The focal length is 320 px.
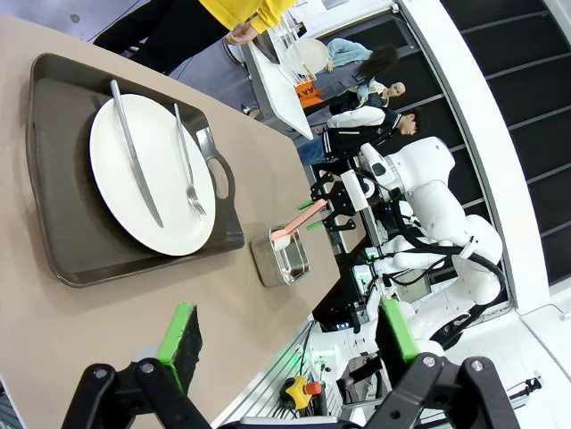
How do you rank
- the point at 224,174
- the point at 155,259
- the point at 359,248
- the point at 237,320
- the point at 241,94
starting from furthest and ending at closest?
1. the point at 241,94
2. the point at 359,248
3. the point at 224,174
4. the point at 237,320
5. the point at 155,259

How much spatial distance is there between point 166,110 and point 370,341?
94.0 cm

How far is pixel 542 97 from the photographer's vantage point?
3358 mm

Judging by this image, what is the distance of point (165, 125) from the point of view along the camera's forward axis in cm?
49.6

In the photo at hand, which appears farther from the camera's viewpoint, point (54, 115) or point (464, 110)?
point (464, 110)

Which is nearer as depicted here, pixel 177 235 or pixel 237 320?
pixel 177 235

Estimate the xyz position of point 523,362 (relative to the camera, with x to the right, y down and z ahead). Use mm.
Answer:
(2541, 1514, 2531)

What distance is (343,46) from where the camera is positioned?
2.652m

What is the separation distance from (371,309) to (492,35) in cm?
443.7

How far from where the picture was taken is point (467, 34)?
3715 millimetres

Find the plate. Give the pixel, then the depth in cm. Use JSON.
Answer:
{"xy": [146, 174], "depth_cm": 43.0}

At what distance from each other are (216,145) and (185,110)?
0.131 metres

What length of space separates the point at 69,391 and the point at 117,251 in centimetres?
17.4

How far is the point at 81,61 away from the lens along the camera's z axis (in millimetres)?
370

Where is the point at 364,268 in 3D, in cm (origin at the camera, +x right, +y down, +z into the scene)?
(56.1, 34.1, 220.1)

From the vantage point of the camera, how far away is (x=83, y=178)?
1.091 ft

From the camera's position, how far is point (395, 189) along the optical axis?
638mm

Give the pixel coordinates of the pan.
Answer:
(283, 260)

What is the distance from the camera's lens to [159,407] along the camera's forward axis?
0.261ft
